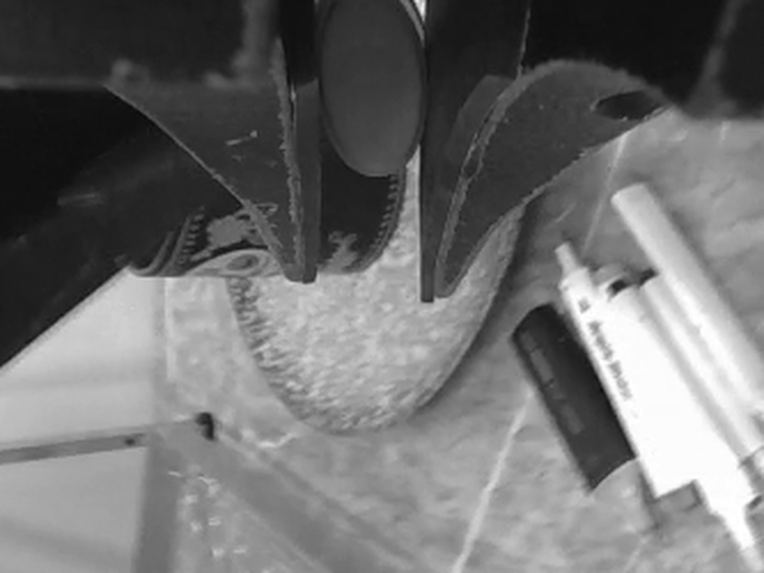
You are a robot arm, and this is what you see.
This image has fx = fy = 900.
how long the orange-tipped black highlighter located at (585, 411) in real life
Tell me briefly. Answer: 98 mm end to end.
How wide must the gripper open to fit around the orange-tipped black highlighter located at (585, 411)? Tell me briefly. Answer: Something like 20 mm.
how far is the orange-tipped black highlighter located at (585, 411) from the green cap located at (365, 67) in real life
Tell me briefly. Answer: Straight line: 233 mm.
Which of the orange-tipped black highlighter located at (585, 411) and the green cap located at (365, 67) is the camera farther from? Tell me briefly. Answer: Probably the orange-tipped black highlighter.
